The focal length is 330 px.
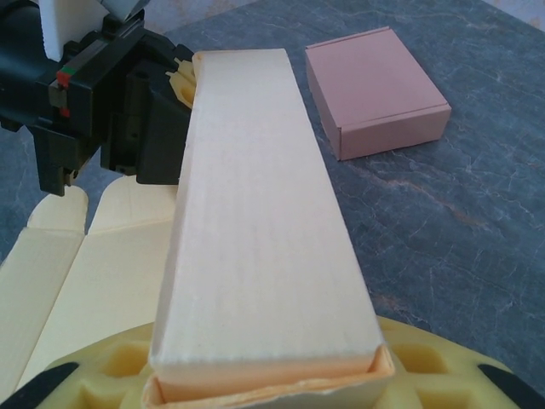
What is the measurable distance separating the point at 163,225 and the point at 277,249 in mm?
179

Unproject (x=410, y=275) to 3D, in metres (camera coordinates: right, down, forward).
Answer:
(0.103, 0.056, 0.253)

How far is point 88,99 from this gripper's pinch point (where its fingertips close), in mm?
111

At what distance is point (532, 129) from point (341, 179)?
19.0cm

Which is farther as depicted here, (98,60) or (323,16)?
(323,16)

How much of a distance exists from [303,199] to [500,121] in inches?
13.38

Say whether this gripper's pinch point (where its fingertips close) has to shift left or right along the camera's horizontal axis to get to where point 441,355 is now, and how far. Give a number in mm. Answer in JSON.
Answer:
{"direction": "right", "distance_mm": 33}

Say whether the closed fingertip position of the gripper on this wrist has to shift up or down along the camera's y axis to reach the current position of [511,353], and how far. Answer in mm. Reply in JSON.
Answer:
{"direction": "down", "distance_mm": 63}

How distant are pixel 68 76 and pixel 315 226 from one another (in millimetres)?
115

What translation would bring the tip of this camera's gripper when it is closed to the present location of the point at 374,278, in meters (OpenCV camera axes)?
(0.075, 0.024, 0.163)

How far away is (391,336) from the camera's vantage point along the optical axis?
7.3cm

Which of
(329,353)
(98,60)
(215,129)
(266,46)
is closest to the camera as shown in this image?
(329,353)

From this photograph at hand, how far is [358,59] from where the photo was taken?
1.169 feet

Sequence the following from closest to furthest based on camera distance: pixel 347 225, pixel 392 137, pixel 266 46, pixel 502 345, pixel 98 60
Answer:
pixel 98 60 → pixel 502 345 → pixel 347 225 → pixel 392 137 → pixel 266 46

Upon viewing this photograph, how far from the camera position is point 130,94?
0.15 meters

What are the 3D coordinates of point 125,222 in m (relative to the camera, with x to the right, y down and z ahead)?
(-0.105, 0.015, 0.232)

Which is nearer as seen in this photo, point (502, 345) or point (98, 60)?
point (98, 60)

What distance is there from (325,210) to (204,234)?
29 mm

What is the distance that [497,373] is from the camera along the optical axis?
0.06m

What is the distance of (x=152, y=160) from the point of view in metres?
0.17

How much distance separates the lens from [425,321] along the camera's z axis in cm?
23.2

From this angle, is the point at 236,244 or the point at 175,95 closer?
the point at 236,244

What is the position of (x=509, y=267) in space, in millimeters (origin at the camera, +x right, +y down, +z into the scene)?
(174, 49, 245)

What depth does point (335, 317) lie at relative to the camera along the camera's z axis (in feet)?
0.20

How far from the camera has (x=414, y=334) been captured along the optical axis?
0.07 m

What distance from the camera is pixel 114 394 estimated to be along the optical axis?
0.188 feet
